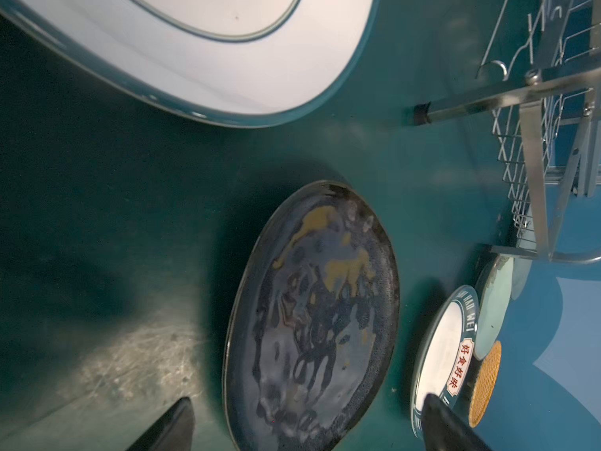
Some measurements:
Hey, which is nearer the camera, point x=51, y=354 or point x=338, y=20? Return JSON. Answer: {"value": "point x=51, y=354"}
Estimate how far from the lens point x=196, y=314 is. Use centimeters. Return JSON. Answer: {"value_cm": 13.4}
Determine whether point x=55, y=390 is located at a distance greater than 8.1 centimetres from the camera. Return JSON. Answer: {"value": true}
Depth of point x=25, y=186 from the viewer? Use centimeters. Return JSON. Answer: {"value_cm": 9.3}
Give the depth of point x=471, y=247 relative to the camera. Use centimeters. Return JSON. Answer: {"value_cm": 39.2}
